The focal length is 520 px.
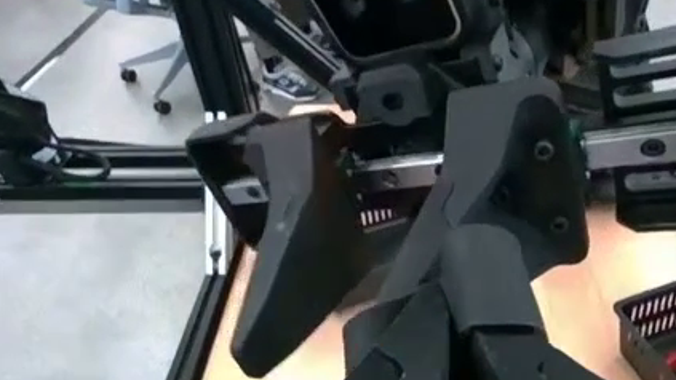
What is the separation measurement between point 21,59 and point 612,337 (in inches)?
123.70

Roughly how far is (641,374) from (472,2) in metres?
0.332

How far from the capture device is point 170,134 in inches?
86.07

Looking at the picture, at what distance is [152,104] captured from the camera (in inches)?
94.42

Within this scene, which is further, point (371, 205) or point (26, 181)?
point (26, 181)

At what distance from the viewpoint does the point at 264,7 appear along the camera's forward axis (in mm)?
450

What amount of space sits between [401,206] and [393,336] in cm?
11.0

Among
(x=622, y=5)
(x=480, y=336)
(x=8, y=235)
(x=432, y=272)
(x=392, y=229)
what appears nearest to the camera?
(x=480, y=336)

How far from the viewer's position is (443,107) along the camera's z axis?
0.552 ft

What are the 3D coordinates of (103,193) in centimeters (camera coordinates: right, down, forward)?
(-25.2, 0.6, 60.0)

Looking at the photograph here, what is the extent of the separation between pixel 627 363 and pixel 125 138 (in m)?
2.139

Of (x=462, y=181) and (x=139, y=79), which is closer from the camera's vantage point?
(x=462, y=181)

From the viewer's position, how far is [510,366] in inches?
2.59

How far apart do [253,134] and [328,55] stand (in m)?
0.313

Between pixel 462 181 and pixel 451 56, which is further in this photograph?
pixel 451 56

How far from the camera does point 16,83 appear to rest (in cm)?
265.7

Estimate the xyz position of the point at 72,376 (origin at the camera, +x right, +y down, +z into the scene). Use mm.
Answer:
(-662, 473, 1371)

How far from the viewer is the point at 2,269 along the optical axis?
1.712 m

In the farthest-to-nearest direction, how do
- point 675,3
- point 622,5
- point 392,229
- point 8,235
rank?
point 675,3
point 8,235
point 622,5
point 392,229

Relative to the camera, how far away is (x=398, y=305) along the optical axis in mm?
104

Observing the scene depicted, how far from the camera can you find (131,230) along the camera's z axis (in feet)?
5.848

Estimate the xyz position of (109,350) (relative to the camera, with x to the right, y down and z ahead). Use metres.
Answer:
(-0.592, 0.423, 1.418)

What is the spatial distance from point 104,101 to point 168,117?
363 millimetres
